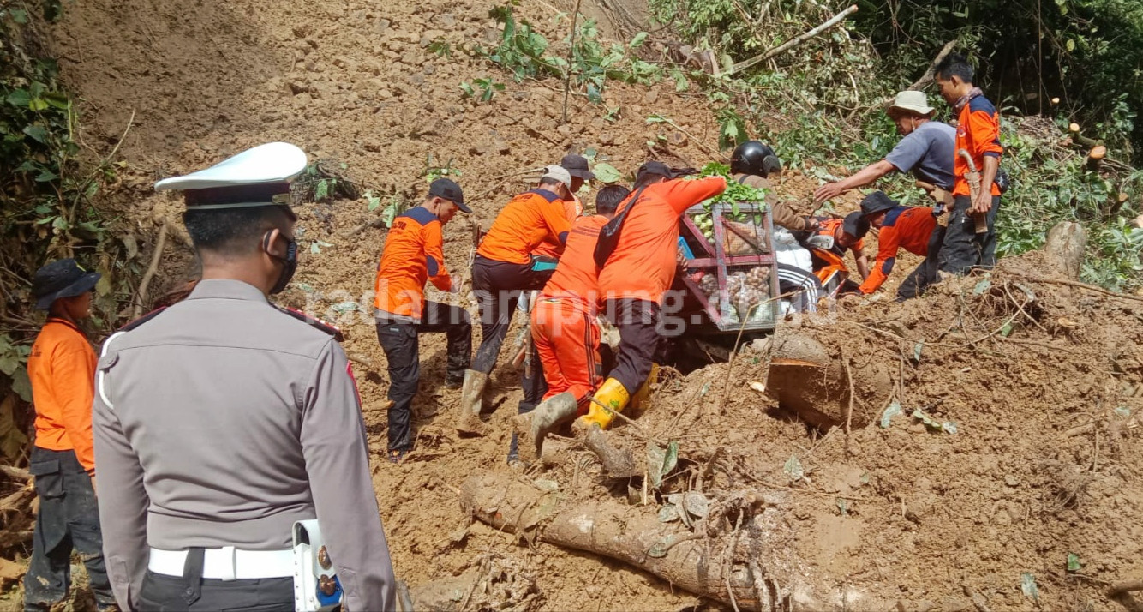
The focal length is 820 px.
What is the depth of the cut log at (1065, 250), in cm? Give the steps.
Endpoints: (1069, 221), (1069, 279)
Actual size ≈ 36.4 cm
Apparent size = 279 − 221 = 58 px
Depth = focal length × actual size ÷ apparent size = 820 × 36.4 ÷ 58 = 514.6 cm
